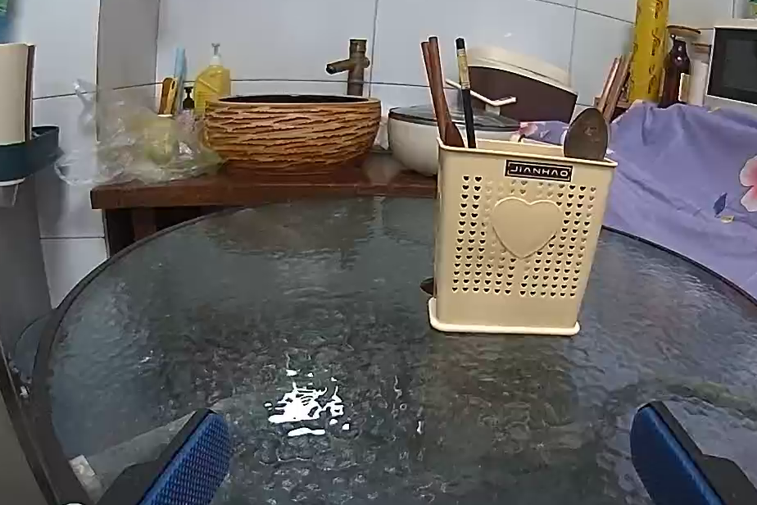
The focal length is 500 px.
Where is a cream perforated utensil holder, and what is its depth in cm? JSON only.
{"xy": [521, 211], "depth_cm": 38.8}
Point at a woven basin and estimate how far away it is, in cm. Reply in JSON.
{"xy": [284, 133], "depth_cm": 88.5}
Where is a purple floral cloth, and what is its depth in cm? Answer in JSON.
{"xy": [749, 196], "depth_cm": 85.2}
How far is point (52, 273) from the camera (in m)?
0.87
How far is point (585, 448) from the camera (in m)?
0.30
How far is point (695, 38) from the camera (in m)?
1.18
